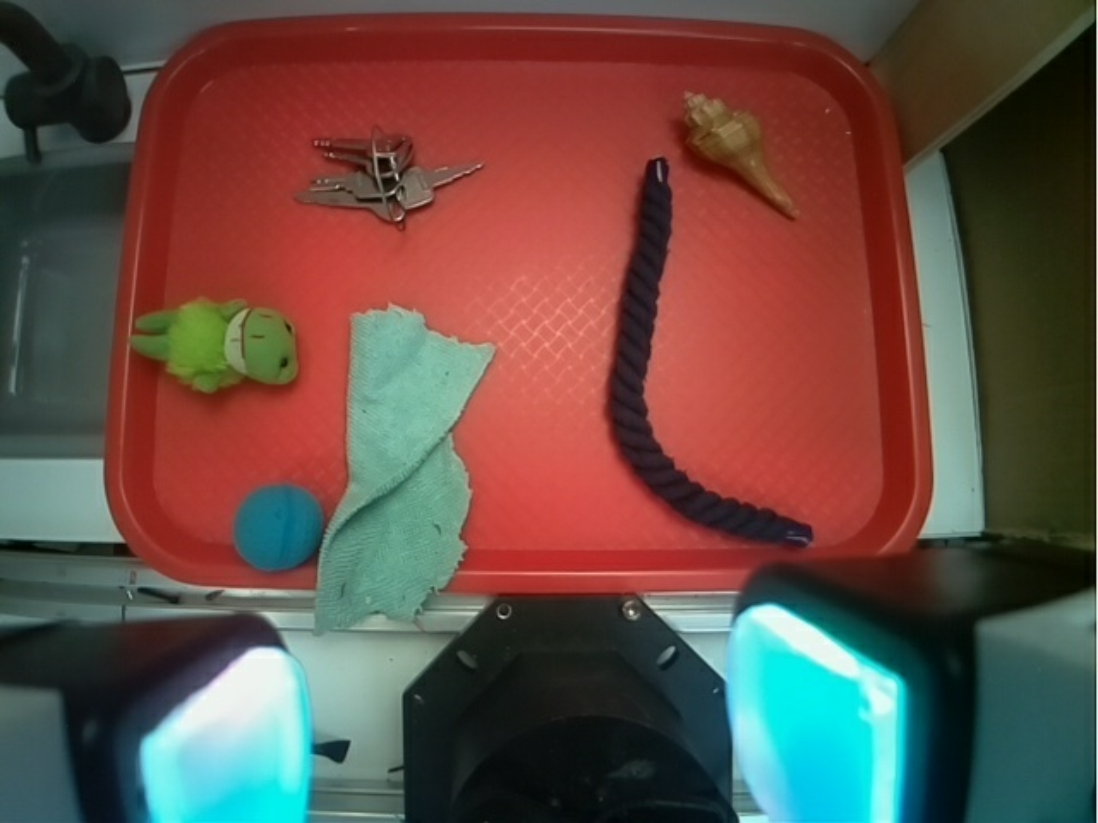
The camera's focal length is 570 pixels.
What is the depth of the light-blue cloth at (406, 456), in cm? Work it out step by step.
True span ≈ 13.7 cm
Opposite edges: (384, 614), (425, 324)
Span in the image = √((425 − 384)² + (614 − 324)²) = 293 px
Depth = focal length × true span ÷ span in the image = 570 × 13.7 ÷ 293 = 26.7 cm
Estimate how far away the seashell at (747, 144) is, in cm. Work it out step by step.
True span ≈ 2.3 cm
Opposite edges: (731, 169), (759, 128)
Span in the image = √((759 − 731)² + (169 − 128)²) = 50 px
Depth = focal length × true span ÷ span in the image = 570 × 2.3 ÷ 50 = 26.2 cm
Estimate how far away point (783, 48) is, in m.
0.282
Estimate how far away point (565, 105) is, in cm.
29.0
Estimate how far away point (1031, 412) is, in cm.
25.1
